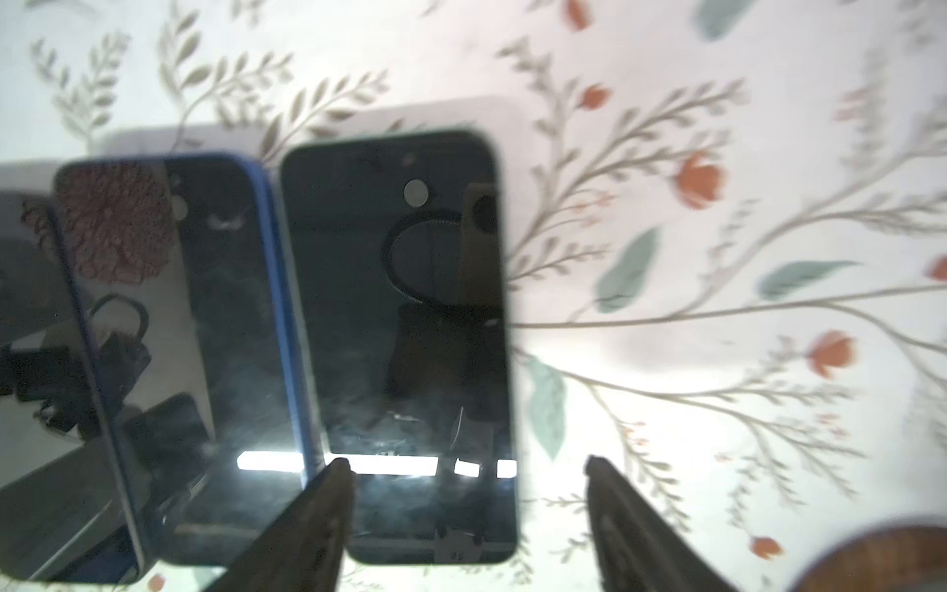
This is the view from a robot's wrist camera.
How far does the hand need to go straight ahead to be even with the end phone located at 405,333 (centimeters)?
3.1 cm or so.

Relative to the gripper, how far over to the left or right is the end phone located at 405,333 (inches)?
Should be 0.8 in to the left.

